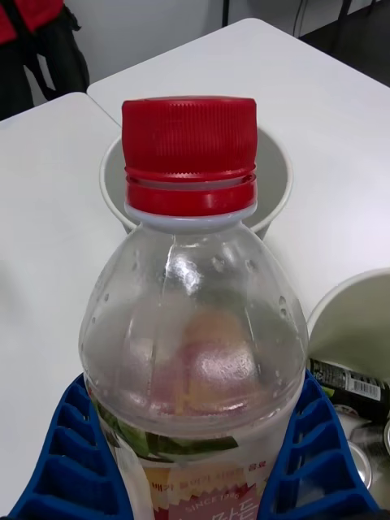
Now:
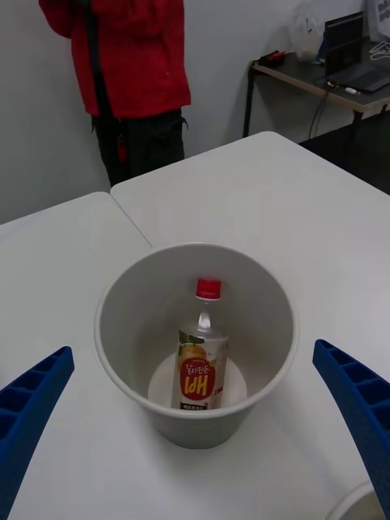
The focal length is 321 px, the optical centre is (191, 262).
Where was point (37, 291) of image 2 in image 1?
[27, 191]
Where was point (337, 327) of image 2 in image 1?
[324, 204]
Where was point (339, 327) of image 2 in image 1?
[325, 204]
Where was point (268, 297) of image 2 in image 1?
[263, 156]
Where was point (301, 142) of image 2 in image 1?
hidden
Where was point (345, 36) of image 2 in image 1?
out of view
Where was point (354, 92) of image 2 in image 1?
out of view
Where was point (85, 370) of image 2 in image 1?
[88, 257]
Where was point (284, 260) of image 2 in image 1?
hidden
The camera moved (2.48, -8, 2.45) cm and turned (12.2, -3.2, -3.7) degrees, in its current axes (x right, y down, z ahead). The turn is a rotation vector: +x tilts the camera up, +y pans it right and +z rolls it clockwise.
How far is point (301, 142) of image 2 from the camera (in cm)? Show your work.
Match in image 1: hidden, so can't triangulate
Estimated depth ≈ 250.0 cm
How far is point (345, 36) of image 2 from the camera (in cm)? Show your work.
Match in image 1: out of view, so can't triangulate
Estimated depth ≈ 155.8 cm
